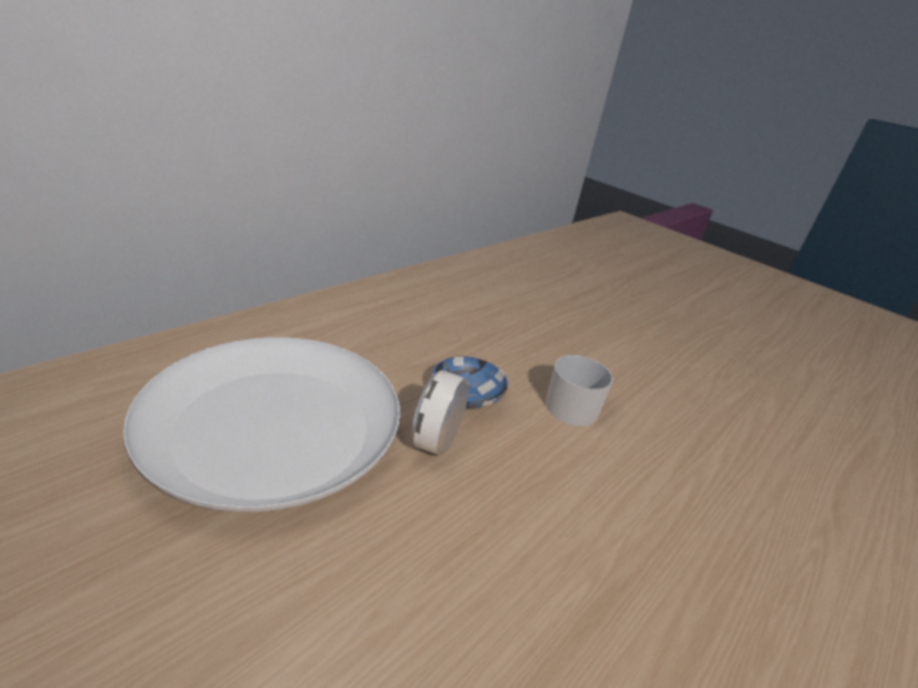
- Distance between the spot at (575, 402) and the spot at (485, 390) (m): 0.114
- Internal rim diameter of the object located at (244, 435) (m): 0.261
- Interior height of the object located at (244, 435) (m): 0.030
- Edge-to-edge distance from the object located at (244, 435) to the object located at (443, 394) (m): 0.016
